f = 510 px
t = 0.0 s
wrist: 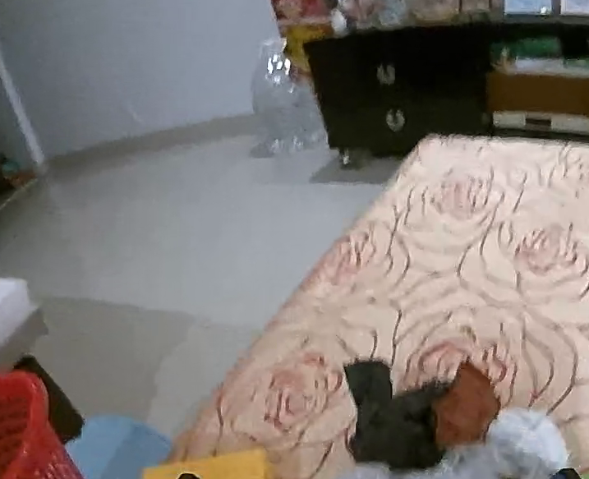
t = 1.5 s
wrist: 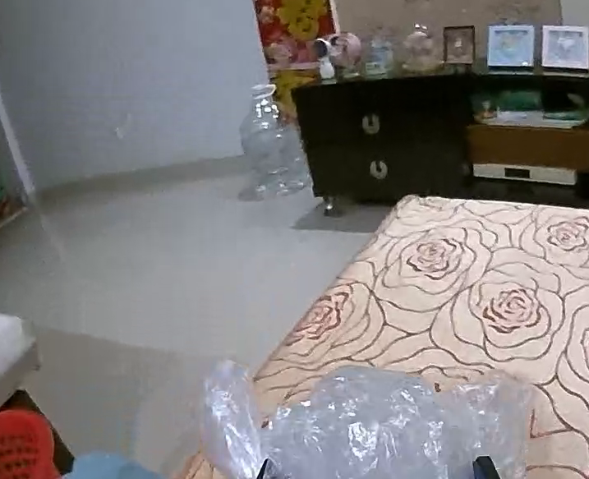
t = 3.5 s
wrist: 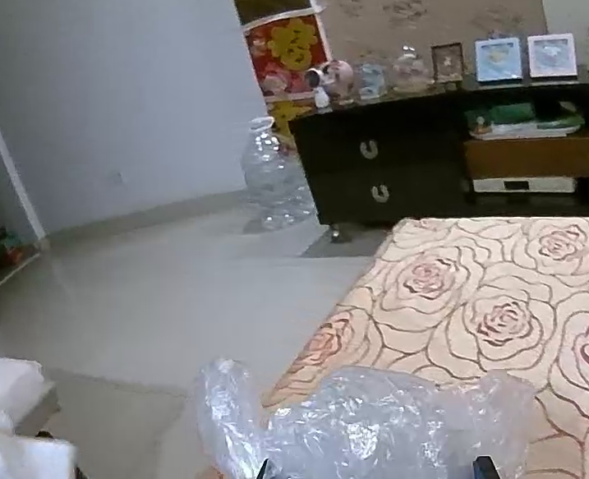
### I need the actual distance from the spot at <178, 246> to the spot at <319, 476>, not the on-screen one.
around 2.198 m

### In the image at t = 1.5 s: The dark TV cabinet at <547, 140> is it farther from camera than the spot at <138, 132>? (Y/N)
N

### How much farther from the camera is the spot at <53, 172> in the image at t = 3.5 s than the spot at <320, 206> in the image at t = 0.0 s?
1.726 m

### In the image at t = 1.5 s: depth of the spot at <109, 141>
around 2.822 m

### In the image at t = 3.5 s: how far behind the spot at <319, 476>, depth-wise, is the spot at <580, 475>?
around 0.126 m

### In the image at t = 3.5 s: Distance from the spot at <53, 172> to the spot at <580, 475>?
around 3.511 m

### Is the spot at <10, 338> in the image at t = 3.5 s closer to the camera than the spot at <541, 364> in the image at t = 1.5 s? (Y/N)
N

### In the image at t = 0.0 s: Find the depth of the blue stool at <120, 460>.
around 0.455 m

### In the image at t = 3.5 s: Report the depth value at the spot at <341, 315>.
around 0.500 m

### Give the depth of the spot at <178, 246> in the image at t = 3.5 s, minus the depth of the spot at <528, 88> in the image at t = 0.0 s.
1.052 m

